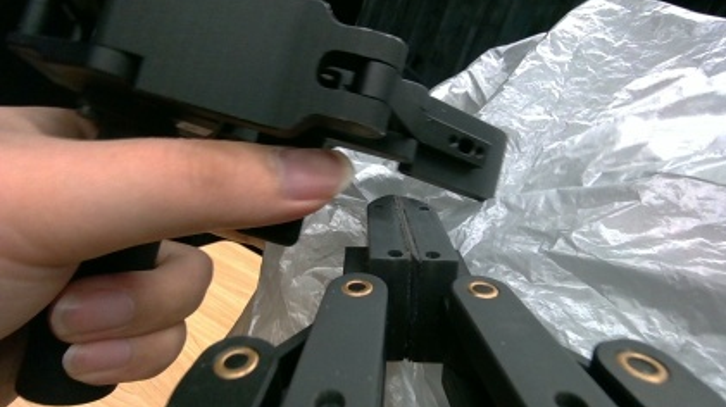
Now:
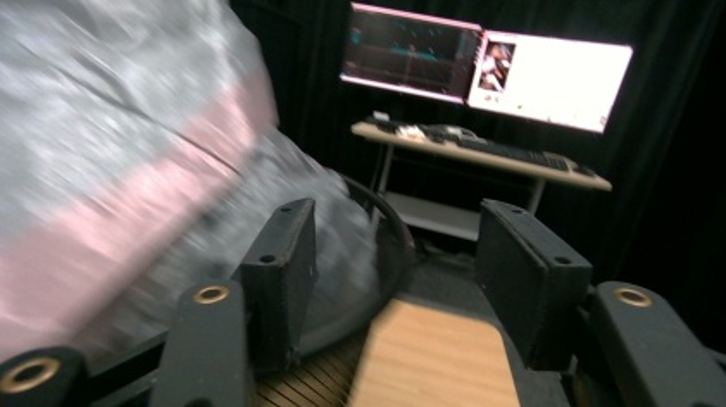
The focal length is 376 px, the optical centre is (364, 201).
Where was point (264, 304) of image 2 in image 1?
on the gripper
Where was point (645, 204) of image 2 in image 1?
out of view
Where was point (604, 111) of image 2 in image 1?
out of view
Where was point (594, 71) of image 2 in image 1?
out of view
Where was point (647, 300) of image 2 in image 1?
on the gripper
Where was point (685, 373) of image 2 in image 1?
on the gripper
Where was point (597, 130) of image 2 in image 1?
out of view
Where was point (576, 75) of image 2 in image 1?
out of view
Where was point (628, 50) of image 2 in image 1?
out of view
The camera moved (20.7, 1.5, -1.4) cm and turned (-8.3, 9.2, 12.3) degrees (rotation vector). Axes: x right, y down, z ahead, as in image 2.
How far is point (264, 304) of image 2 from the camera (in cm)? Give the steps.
In image 1: it moves with the camera, so can't triangulate
Depth by eye: about 7.2 cm
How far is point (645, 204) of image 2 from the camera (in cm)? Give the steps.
In image 1: out of view, so can't triangulate
Depth by eye: about 109.3 cm
